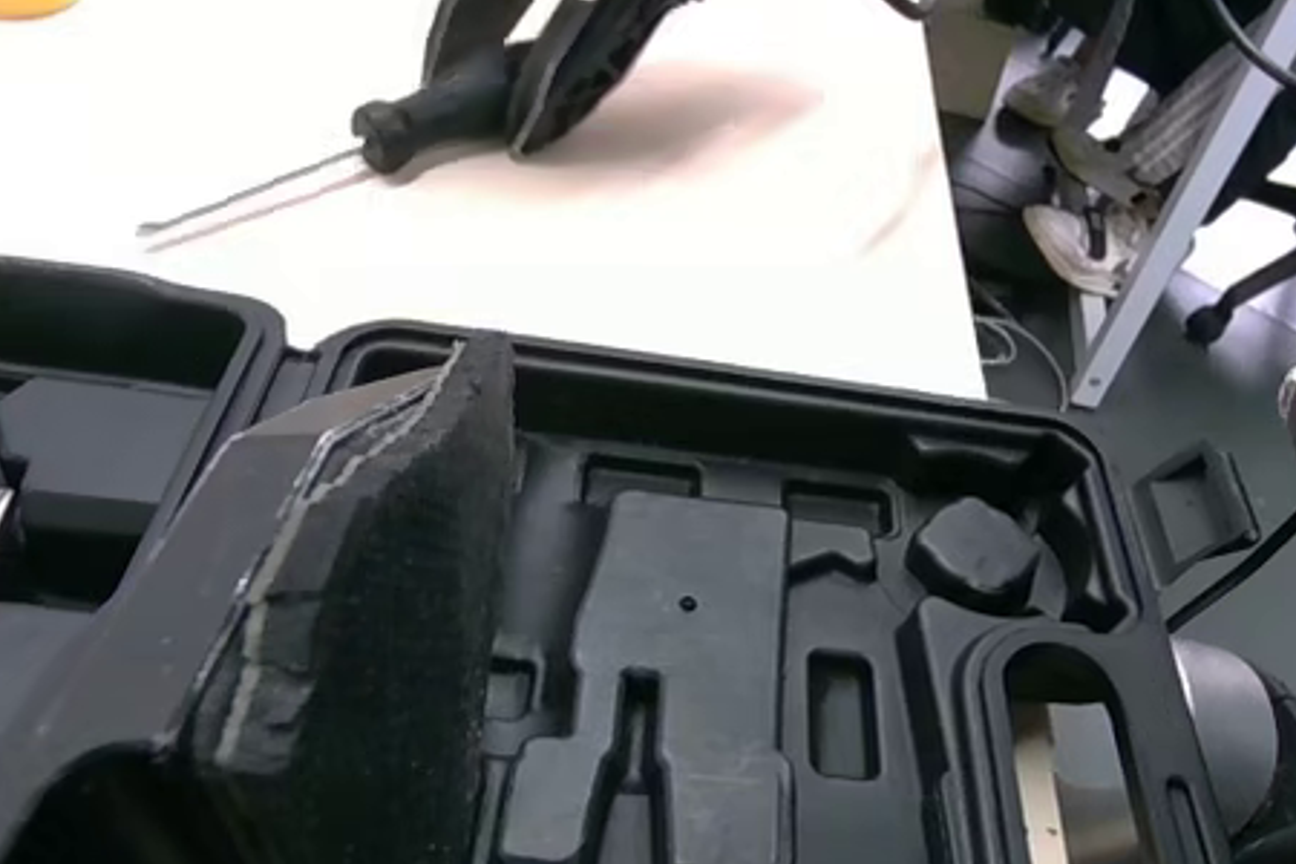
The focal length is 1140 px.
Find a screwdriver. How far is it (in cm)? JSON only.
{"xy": [459, 108], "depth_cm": 38.7}
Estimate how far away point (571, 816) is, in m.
0.198
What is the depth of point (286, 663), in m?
0.057
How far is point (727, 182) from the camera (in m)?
0.432
